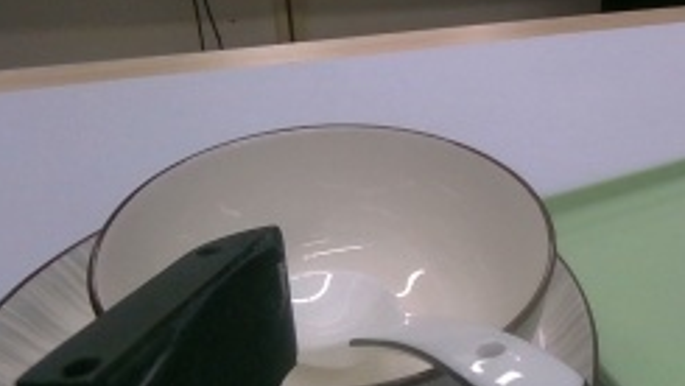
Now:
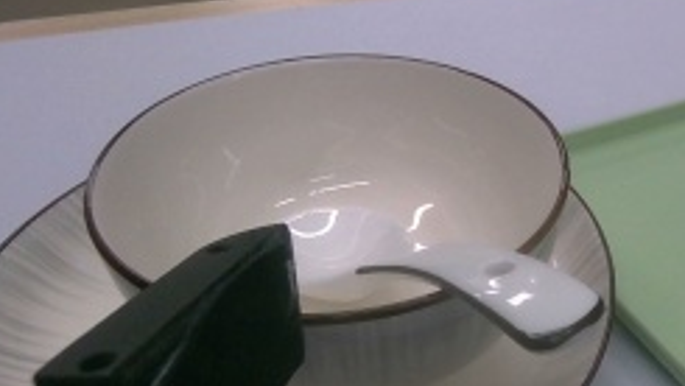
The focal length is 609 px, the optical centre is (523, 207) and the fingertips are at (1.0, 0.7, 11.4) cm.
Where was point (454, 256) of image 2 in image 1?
[444, 332]
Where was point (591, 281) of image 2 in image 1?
[574, 349]
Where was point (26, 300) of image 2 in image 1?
[15, 364]
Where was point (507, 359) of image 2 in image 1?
out of view
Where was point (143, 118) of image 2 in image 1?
[146, 189]
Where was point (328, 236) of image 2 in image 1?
[322, 300]
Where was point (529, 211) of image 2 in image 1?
[518, 284]
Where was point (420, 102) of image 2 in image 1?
[413, 171]
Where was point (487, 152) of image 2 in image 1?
[477, 222]
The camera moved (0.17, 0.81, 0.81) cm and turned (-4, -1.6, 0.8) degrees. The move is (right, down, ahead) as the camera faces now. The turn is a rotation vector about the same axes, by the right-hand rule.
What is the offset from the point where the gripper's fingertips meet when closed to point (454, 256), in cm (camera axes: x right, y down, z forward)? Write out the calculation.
Match in image 1: (444, 332)
Lens distortion: small
Corrected for the turn = (444, 332) rotated by (4, 1.6, -0.8) degrees = (463, 289)
Disparity in y = 289 - 256 = 33 px
Pixels from centre = 289 - 207 = 82 px
Depth = (focal length * move down - pixels from centre * move ahead) / disparity = (609 * 0.81 - 82 * 0.81) / 33 = (493.29 - 66.42) / 33 = 426.87 / 33 = 12.9 cm
Right of the camera = (x - centre x) * depth / focal length = (454 - 523) * 12.9 / 609 = -1.5 cm
Down from the camera = (y - centre y) * depth / focal length = (256 - 207) * 12.9 / 609 = 1.0 cm
From the fingertips = (right, down, depth) - fingertips = (-1.5, 1.0, 12.9) - (1.0, 0.7, 11.4) = (-2.5, 0.3, 1.5) cm
Would closing now pinch that exact spot? maybe
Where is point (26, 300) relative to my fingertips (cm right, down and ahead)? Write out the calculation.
Match in image 1: (15, 364)
Lens distortion: small
Corrected for the turn = (15, 364) rotated by (4, 1.6, -0.8) degrees = (53, 323)
Disparity in x = 53 - 26 = 27 px
Pixels from centre = 53 - 523 = -470 px
Depth = (focal length * move right - pixels from centre * move ahead) / disparity = (609 * 0.17 - (-470) * 0.81) / 27 = (103.53 - (-380.7)) / 27 = 484.23 / 27 = 17.9 cm
Right of the camera ~ -14.8 cm
Down from the camera ~ 2.8 cm
From the fingertips = (right, down, depth) - fingertips = (-14.8, 2.8, 17.9) - (1.0, 0.7, 11.4) = (-15.8, 2.1, 6.5) cm
Would closing now pinch that exact spot? no
